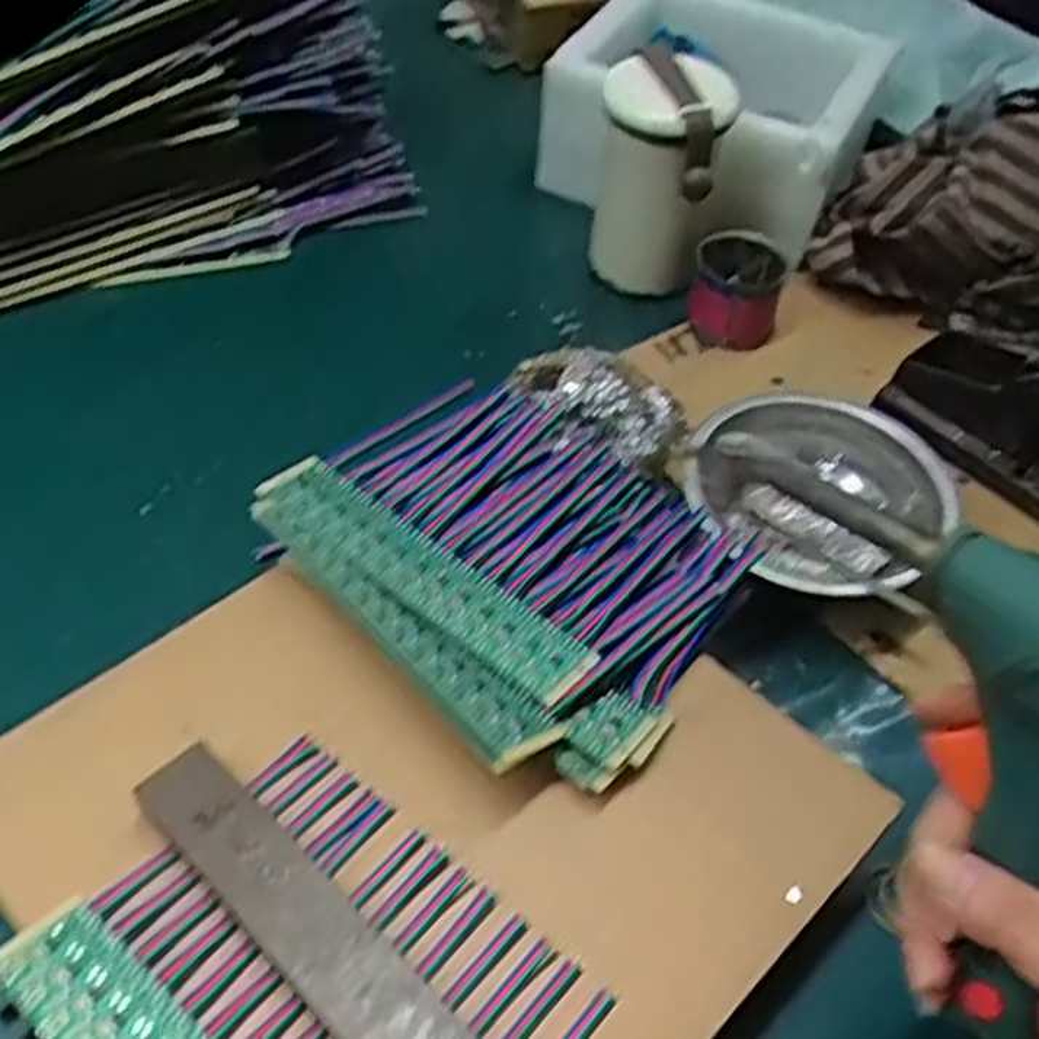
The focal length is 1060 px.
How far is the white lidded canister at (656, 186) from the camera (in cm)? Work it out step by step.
Edge pixels: (682, 53), (624, 293)
Actual size ≈ 14.4 cm
Size in the image = √((682 − 624)² + (293 − 53)²) = 247 px
Depth = focal length × actual size ÷ size in the image = 1060 × 14.4 ÷ 247 = 61.8 cm
